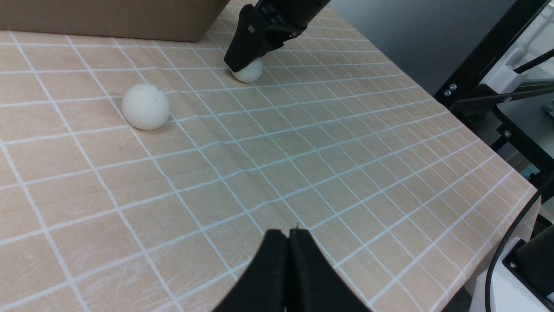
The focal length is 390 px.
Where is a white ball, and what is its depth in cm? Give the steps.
Location: (145, 104)
Edge pixels: (122, 106), (169, 106)
Size in the image = 169 - 122 = 47 px
Actual size ~ 3.8 cm
Depth = focal length * actual size / size in the image = 390 * 3.8 / 47 = 31.5 cm
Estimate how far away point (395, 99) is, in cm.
69.8
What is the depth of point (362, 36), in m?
0.872
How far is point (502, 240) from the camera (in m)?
0.475
